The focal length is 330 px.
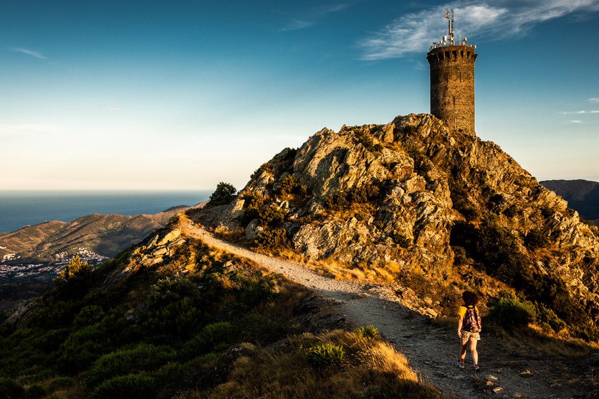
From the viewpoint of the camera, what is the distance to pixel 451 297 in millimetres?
18992

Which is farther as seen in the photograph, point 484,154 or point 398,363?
point 484,154

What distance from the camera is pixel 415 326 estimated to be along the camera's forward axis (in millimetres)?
12997

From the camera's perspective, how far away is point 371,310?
590 inches

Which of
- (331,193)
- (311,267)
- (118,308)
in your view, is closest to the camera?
(118,308)

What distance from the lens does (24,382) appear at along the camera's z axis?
10153 millimetres

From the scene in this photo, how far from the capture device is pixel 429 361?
929 cm

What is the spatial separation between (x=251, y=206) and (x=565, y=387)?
79.8 ft

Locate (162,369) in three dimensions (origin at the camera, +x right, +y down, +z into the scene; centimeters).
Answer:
(-435, 541, 979)

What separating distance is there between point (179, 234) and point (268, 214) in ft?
24.0

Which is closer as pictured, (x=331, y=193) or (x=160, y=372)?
(x=160, y=372)

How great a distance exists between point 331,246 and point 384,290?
6.15 meters

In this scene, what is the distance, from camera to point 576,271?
29.8 meters

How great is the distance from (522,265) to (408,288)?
12243 mm

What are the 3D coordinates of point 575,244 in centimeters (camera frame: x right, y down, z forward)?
(2474, 422, 3187)

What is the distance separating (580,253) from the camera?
103ft

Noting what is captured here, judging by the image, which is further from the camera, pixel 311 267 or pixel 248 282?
pixel 311 267

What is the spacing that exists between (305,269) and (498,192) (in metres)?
24.5

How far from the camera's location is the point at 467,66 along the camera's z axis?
143 ft

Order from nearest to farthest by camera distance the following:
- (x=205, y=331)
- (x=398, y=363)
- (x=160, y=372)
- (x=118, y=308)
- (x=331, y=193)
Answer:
(x=398, y=363), (x=160, y=372), (x=205, y=331), (x=118, y=308), (x=331, y=193)

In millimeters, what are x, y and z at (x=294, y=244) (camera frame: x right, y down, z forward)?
(-446, 3402, 24293)

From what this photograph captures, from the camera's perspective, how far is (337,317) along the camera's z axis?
44.1 feet

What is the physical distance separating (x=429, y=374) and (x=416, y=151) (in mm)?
30892
